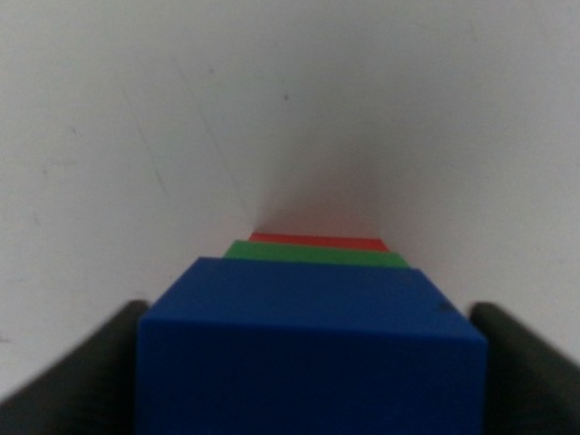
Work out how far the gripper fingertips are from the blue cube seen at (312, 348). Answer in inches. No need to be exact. approx. 1 in
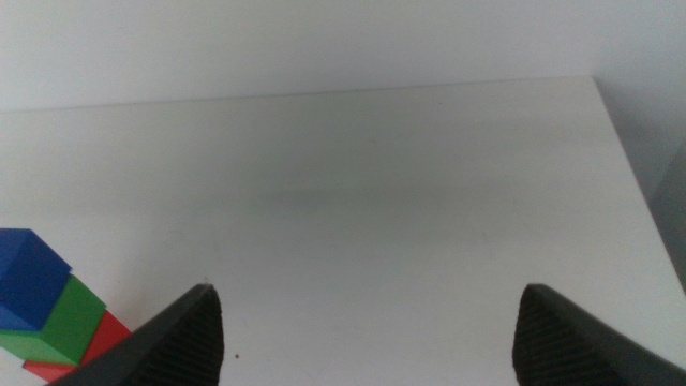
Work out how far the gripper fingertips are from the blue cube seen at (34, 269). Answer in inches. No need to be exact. approx. 12 in
